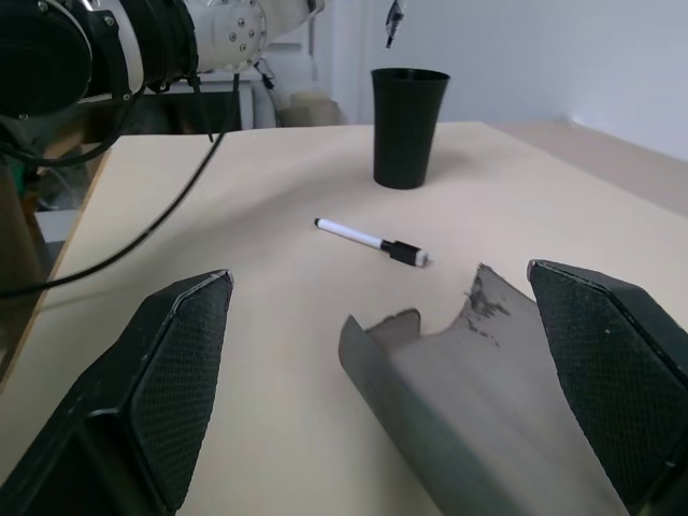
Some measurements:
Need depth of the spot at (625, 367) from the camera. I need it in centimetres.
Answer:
7 cm
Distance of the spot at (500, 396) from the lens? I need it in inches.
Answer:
9 in
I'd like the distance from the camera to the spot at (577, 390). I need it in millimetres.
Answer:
81 mm
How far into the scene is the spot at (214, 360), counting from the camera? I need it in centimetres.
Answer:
9 cm
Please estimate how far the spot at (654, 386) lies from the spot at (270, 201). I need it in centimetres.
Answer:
39 cm
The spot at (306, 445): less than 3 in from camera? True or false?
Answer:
false
